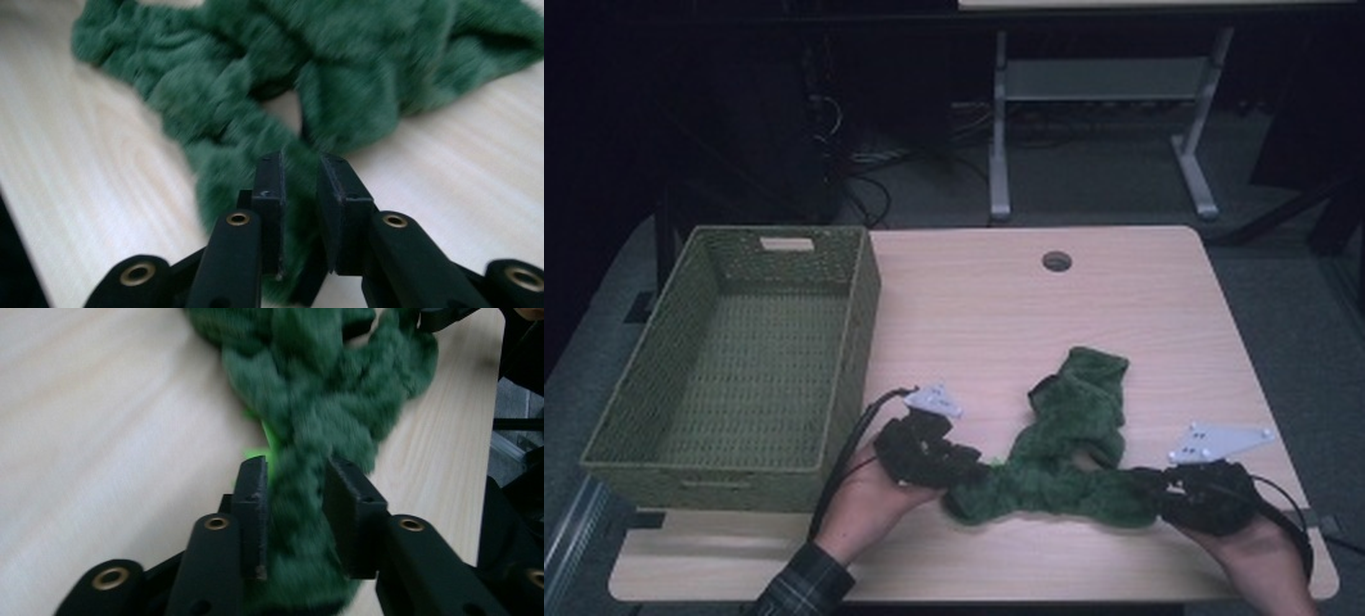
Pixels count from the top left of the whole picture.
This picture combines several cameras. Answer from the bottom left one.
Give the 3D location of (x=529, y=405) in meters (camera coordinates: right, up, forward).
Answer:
(1.471, 0.321, 1.583)

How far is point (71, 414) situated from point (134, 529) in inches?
2.77

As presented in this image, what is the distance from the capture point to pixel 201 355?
181 mm

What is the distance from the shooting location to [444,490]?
0.633 ft

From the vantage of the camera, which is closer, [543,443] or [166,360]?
[166,360]

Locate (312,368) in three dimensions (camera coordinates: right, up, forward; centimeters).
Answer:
(2.3, 5.4, 16.2)

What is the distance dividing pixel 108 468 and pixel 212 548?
4.09 inches

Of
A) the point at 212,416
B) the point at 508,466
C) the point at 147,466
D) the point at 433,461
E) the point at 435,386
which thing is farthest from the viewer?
the point at 508,466

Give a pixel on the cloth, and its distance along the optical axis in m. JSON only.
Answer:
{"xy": [321, 385], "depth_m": 0.161}

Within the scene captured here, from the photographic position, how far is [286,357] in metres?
0.165

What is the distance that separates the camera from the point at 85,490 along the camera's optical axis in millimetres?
131

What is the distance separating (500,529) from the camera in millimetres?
300

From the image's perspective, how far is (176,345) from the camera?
17.9cm

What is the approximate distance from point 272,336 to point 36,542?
158mm

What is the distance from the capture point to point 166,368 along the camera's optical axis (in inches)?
6.68

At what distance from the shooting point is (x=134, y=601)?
0.178ft

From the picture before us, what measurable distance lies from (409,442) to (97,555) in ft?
0.665

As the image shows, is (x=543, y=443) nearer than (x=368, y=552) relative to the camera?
No
